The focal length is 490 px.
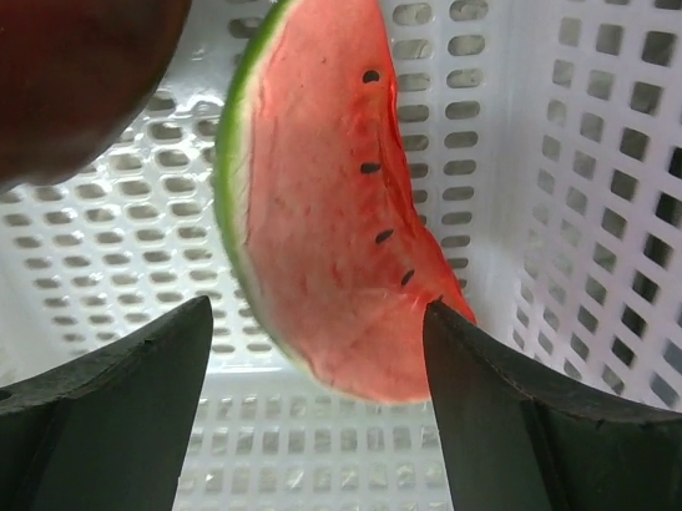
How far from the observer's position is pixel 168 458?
11.3cm

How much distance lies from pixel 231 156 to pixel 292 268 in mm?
36

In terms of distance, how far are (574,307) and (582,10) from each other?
3.21 inches

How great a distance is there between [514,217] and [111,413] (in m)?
0.136

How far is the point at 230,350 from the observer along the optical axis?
20.8 cm

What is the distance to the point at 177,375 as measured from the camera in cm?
11.8

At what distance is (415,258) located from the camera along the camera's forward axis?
0.510ft

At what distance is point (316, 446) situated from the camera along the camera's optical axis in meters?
0.194

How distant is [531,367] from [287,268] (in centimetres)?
7.1

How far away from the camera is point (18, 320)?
19.4cm

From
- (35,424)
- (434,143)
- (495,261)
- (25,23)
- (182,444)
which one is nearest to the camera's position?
(35,424)

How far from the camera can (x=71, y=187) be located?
167 mm

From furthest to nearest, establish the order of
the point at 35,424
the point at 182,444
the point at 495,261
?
the point at 495,261 > the point at 182,444 > the point at 35,424

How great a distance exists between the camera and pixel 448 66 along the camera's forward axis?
0.477ft

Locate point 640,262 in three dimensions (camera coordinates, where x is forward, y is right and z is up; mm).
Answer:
(119, 72, -2)

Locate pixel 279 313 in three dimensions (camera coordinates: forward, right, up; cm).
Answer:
(14.5, -1.8, -1.7)

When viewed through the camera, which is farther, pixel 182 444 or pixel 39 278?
pixel 39 278

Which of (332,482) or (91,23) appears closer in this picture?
(91,23)

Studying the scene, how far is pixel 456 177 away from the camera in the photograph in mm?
165

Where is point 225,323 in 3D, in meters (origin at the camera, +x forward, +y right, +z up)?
(0.200, -0.048, -0.028)

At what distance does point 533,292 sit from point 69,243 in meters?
0.168

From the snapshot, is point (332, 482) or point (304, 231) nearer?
point (304, 231)

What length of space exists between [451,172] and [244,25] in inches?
3.14
